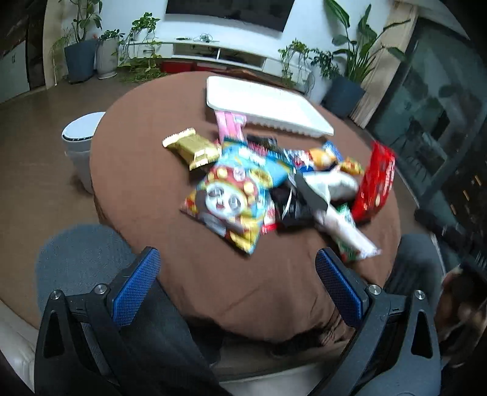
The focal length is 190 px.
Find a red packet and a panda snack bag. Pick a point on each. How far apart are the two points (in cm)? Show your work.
Red packet: at (376, 185), depth ≈ 23.1 cm
Panda snack bag: at (230, 199), depth ≈ 19.9 cm
Difference across the image ≈ 21.4 cm
Depth difference = 23.1 − 19.9 = 3.2 cm
Distance = √(difference across the image² + depth difference²) = √(21.4² + 3.2²) = 21.6 cm
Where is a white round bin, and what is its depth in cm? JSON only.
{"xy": [85, 128], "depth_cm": 51.3}
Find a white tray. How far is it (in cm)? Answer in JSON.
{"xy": [268, 106], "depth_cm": 48.1}
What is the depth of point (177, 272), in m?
0.168
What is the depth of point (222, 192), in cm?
20.0
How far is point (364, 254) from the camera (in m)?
0.172
